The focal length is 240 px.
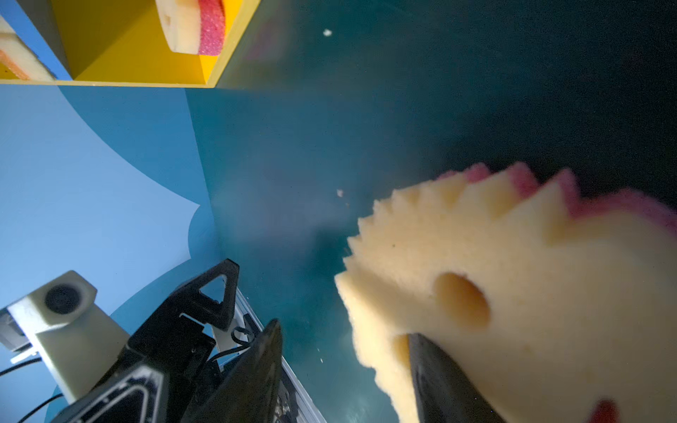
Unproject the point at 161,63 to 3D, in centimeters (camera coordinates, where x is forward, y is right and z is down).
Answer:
(27.8, -21.1, -14.3)

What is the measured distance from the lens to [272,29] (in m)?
0.181

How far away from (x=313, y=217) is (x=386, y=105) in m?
0.105

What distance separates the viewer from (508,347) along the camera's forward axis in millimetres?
66

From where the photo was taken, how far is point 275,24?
0.176 m

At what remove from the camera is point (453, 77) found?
88 millimetres

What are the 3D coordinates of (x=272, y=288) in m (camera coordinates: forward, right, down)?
(0.317, -0.091, 0.119)

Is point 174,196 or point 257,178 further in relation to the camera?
point 174,196

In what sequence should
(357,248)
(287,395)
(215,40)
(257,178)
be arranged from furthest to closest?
(287,395) > (257,178) > (215,40) > (357,248)

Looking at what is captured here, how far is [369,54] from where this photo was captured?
11.6 cm

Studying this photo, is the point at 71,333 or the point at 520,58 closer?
the point at 520,58

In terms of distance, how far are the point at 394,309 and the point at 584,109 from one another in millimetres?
81

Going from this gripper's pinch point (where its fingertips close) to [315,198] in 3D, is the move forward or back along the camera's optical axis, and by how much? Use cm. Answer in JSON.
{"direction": "forward", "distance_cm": 8.8}

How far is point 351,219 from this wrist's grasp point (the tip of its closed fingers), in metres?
0.069

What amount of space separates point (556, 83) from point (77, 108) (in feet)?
2.265

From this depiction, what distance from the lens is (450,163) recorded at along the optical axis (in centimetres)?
9.6

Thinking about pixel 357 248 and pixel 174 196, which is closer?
pixel 357 248

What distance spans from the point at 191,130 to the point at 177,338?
0.470 metres

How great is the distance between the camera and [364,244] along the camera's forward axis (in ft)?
0.333

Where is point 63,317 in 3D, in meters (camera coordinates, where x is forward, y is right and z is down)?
(0.168, -0.196, 0.082)

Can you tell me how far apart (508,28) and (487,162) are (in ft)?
0.129

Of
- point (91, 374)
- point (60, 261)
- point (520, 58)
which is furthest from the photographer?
point (60, 261)

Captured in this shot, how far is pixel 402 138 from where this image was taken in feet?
0.366

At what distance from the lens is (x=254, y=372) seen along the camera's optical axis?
6.8cm

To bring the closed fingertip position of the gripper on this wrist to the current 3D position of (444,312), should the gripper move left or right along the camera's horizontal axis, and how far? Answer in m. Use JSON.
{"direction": "right", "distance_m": 0.035}

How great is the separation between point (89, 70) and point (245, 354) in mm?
328

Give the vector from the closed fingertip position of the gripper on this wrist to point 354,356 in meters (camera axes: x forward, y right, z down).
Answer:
(0.093, 0.012, 0.070)
